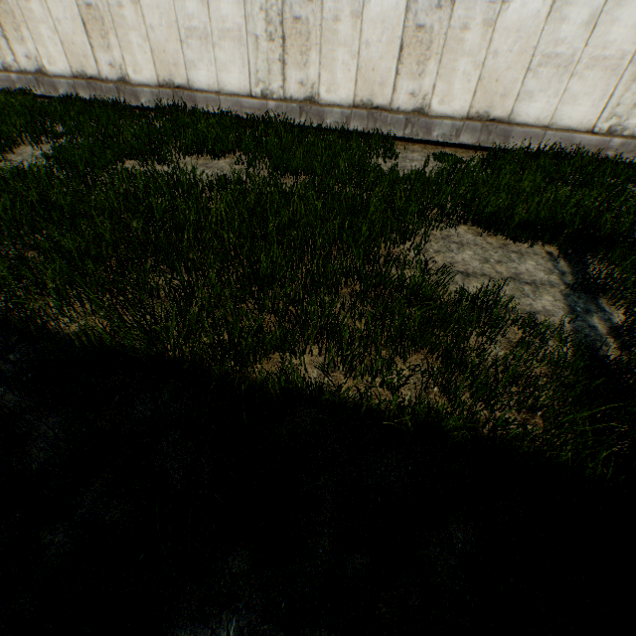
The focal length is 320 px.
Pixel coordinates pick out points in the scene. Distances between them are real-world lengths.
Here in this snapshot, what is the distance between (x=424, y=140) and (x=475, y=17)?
3331 millimetres

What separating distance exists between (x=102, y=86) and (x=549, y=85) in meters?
15.5

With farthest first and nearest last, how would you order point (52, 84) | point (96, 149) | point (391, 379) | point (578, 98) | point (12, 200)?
point (52, 84) > point (578, 98) > point (96, 149) > point (12, 200) > point (391, 379)

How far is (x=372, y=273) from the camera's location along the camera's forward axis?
14.3 ft

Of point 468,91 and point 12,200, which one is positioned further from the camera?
point 468,91

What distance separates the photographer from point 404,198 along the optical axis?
6590mm

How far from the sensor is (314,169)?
295 inches

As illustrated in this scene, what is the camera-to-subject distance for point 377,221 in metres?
5.68

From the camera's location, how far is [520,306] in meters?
4.46

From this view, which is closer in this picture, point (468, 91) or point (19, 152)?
point (19, 152)

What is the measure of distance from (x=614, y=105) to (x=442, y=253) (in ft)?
29.4

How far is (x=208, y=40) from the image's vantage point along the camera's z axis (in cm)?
1055

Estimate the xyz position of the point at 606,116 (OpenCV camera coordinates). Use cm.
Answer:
(850, -592, 936)

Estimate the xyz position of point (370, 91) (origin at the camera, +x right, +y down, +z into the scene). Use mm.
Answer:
(1701, -7370, 10367)

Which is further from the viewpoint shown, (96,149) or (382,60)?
(382,60)

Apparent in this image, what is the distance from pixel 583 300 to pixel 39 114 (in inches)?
578

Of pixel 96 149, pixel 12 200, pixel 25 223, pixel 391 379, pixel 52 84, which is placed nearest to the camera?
pixel 391 379

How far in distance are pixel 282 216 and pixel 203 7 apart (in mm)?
9784

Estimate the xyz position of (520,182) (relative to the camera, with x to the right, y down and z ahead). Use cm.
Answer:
(471, -316, 741)

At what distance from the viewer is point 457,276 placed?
16.2 ft

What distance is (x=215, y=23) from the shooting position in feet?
33.5

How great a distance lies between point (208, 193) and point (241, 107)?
6.85 m

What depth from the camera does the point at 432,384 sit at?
11.1 feet
